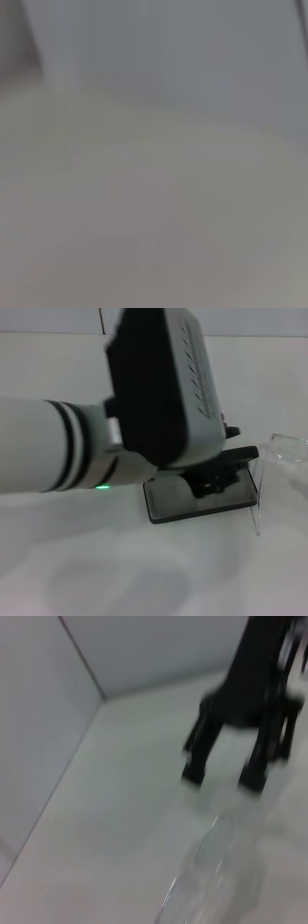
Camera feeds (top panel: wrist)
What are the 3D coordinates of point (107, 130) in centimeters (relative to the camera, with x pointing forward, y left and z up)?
(82.1, 4.0, 2.0)

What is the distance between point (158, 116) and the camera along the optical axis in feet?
2.610

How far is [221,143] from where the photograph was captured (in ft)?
2.361

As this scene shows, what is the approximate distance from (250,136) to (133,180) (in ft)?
0.300

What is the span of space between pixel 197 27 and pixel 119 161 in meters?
0.130

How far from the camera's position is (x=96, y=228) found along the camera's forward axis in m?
0.649

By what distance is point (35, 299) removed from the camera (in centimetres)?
58.0

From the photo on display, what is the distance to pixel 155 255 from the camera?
59.5 centimetres

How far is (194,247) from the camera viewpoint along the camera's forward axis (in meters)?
0.591

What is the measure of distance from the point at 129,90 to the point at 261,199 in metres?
0.219

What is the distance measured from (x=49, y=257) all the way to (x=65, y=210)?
0.236 ft

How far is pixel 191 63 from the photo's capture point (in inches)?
28.17

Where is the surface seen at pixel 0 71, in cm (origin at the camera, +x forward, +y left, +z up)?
(97.2, 15.9, 8.6)

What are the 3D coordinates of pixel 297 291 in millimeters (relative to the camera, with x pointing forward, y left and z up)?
(518, -76, -73)

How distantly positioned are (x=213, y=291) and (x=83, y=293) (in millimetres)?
83

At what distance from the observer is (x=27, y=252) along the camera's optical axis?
64.4 centimetres

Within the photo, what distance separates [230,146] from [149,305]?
20.1 centimetres

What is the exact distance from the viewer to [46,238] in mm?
657
